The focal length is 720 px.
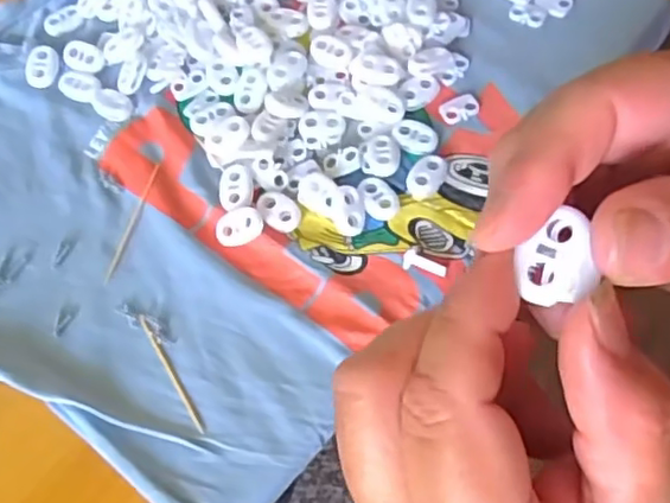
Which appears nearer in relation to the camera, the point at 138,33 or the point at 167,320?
the point at 167,320

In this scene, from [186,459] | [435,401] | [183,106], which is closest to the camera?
[435,401]

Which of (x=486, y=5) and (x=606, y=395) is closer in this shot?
(x=606, y=395)

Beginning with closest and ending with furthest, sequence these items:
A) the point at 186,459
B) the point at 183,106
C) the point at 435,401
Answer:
the point at 435,401, the point at 186,459, the point at 183,106

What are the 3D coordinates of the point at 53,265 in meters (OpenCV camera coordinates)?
(-0.127, 0.006, 0.330)

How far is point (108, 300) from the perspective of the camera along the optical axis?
0.32 metres

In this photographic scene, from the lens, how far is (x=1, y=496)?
29.4 centimetres

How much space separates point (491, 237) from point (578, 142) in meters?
0.03

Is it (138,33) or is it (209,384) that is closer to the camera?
(209,384)

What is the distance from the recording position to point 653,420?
0.469 feet

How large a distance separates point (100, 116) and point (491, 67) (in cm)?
19.4

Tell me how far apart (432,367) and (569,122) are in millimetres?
60

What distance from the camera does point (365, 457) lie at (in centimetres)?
15.3

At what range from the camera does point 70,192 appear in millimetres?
346

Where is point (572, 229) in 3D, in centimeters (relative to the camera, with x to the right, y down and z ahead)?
(5.2, -0.5, 15.6)

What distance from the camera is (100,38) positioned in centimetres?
38.3

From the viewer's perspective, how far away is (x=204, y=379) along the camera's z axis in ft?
0.99

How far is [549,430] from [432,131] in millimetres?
181

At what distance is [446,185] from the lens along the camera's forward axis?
32.5 centimetres

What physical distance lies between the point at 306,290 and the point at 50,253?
0.12 metres

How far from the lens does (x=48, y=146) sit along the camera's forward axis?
0.36 meters

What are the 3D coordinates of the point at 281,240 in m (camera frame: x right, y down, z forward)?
(-0.024, -0.005, 0.319)

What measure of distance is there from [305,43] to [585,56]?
139 mm
